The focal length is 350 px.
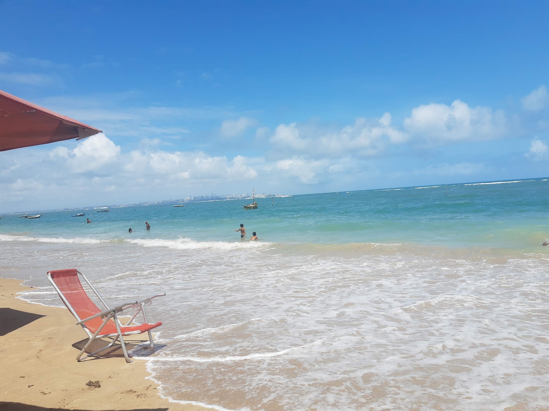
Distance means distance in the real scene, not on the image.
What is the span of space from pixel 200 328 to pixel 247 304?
5.06 ft

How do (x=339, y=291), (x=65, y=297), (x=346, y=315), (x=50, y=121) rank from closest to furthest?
(x=50, y=121) < (x=65, y=297) < (x=346, y=315) < (x=339, y=291)

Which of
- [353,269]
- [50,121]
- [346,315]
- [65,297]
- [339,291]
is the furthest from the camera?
[353,269]

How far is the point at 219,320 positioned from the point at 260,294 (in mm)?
1857

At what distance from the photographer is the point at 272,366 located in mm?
4297

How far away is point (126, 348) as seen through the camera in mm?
5055

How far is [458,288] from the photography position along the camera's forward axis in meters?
7.80

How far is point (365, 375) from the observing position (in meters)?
3.98

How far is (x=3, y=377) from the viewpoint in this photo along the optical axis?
13.6 feet

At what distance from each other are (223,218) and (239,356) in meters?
41.2

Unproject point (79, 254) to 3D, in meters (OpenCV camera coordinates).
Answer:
(-9.87, 2.50, 17.77)

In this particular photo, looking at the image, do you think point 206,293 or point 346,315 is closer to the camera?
point 346,315

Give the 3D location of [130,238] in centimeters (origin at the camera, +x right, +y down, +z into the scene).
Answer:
(-1034, 238, 2533)

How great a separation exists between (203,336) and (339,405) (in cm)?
272

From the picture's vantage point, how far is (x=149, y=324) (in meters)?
4.89

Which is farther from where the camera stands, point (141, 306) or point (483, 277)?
point (483, 277)

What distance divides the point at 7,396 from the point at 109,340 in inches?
71.1

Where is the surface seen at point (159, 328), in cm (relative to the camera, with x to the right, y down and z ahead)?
(-198, 212, 604)

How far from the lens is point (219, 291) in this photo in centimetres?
847

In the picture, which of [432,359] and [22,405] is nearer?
[22,405]

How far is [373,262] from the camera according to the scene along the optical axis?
11.5m

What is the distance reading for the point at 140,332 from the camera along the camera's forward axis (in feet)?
15.5

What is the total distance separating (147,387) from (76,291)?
8.41ft
